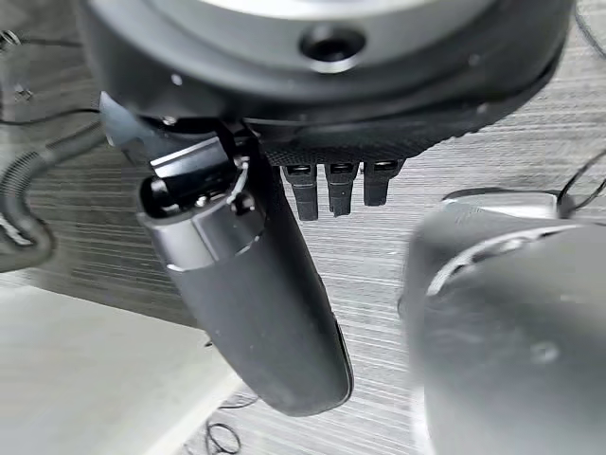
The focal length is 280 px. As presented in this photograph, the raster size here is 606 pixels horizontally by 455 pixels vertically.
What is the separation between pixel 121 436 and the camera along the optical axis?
0.487 metres

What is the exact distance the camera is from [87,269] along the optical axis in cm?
98.7

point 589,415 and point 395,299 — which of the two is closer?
point 589,415

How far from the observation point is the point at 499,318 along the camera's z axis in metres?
0.165

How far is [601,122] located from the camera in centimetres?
46.5

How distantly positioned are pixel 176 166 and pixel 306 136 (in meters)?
0.031

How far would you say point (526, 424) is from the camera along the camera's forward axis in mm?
113

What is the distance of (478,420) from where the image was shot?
12.7 centimetres

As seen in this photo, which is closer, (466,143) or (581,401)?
(581,401)

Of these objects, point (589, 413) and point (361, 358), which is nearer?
point (589, 413)

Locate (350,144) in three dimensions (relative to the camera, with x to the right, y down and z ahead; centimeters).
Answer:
(1.3, -2.4, 7.3)

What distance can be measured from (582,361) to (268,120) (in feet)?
0.533

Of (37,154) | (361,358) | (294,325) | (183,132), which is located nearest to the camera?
(183,132)

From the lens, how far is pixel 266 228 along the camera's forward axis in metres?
0.075

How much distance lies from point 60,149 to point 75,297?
69.1 cm

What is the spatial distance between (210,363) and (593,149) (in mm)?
872

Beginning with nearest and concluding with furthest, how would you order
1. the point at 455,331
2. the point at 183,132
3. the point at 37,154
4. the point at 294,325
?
the point at 183,132
the point at 294,325
the point at 455,331
the point at 37,154

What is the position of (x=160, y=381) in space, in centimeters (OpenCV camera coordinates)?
(-30.8, 31.5, 62.3)

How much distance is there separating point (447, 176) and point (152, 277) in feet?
2.784

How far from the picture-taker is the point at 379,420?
2.261ft

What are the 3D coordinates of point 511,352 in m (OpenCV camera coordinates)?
(0.106, 0.058, 0.144)

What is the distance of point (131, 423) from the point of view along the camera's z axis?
51.5 centimetres

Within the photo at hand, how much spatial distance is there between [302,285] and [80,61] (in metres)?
1.154
